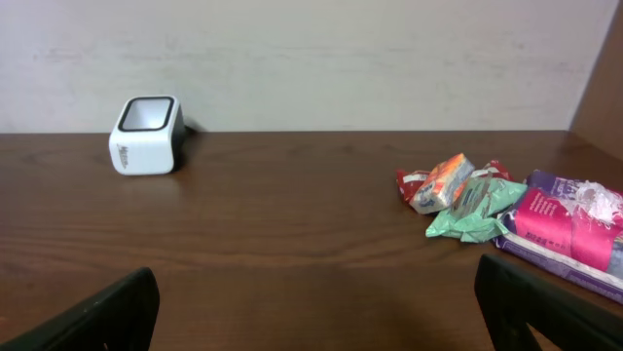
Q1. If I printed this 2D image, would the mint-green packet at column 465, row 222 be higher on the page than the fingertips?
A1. Yes.

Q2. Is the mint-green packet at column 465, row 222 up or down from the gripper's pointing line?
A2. Down.

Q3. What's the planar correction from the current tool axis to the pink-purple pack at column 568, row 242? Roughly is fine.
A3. Right 24 cm / down 11 cm.

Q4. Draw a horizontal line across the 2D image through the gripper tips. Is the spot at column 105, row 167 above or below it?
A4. Above.

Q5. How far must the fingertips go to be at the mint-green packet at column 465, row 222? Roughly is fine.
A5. ~29 cm.

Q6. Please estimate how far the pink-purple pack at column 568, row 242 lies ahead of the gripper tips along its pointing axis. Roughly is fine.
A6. ~17 cm.

